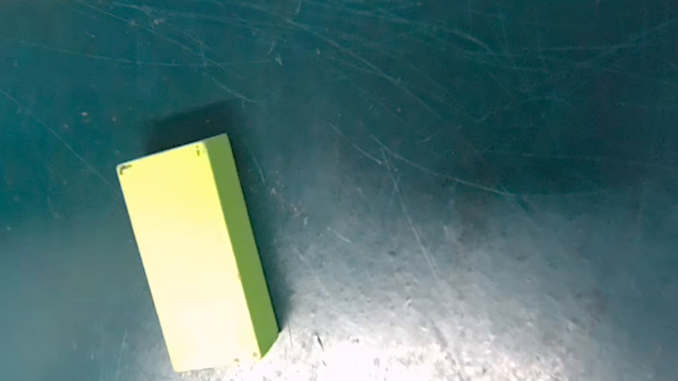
the lime bar at column 180, row 185 measured length (cm)	5.9
the lime bar at column 180, row 185 depth value (cm)	15.5
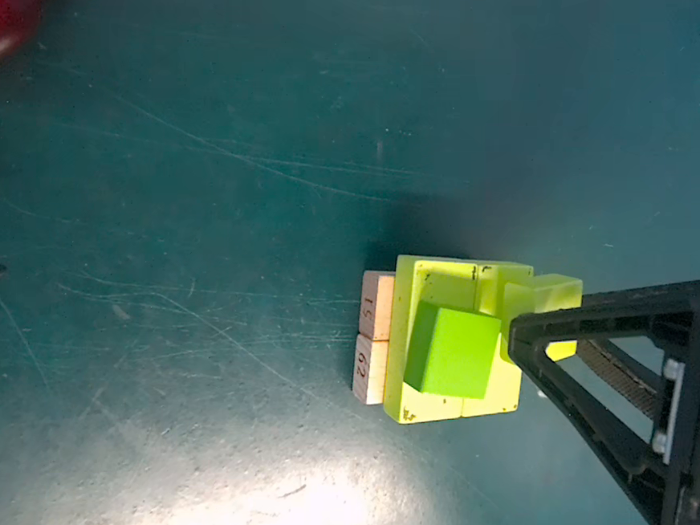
the lime-green cube at column 453, row 344 depth value (cm)	20.1
